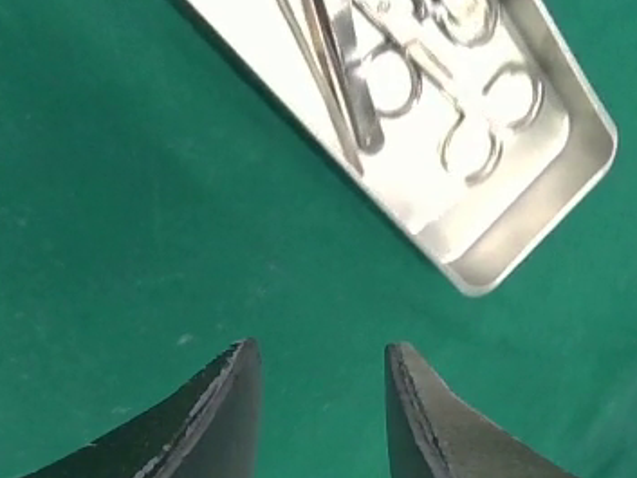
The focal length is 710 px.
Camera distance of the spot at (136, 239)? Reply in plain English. Roughly 24.9cm.
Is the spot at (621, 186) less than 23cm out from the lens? No.
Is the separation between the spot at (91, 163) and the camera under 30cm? Yes.
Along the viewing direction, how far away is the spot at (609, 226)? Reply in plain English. It's about 33.6cm away.
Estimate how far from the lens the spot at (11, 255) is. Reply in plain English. I'd estimate 23.5cm.
